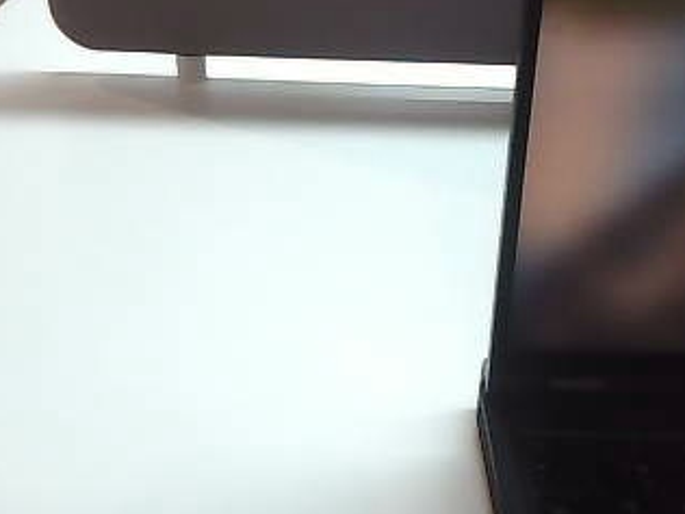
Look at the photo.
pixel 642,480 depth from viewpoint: 32.9 centimeters
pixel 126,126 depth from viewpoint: 69.0 centimeters
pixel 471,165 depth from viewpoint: 64.5 centimeters
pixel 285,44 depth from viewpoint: 75.6 centimeters
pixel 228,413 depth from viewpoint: 39.3 centimeters
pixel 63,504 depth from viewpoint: 34.3 centimeters
